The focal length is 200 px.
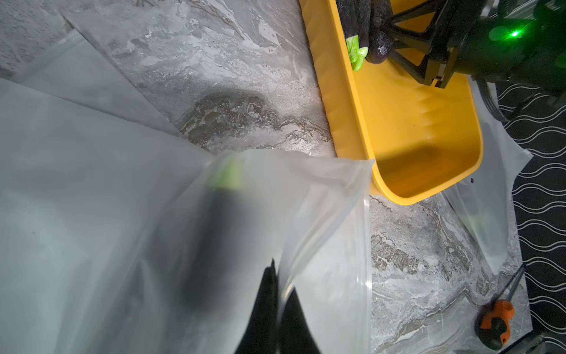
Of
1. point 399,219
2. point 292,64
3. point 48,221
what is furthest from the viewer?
point 399,219

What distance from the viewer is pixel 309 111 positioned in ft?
0.864

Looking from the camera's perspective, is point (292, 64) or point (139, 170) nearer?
point (139, 170)

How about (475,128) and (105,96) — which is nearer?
(105,96)

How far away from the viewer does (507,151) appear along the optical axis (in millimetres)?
495

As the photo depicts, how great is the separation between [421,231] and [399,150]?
132 millimetres

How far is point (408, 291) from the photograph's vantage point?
11.86 inches

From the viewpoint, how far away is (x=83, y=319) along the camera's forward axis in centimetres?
15.4

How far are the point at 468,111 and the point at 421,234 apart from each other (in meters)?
0.195

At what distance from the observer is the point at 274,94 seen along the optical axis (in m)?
0.245

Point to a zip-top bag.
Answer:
(322, 196)

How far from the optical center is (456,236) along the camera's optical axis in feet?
1.213

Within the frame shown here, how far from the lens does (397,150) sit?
0.323m

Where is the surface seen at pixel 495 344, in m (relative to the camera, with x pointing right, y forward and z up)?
(0.364, 0.332, -0.278)

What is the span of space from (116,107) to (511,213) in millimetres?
777

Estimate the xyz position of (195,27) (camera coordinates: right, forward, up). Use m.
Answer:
(-0.090, 0.214, 0.141)

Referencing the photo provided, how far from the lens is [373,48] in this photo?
0.284 meters

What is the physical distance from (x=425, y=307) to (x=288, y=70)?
15.58 inches
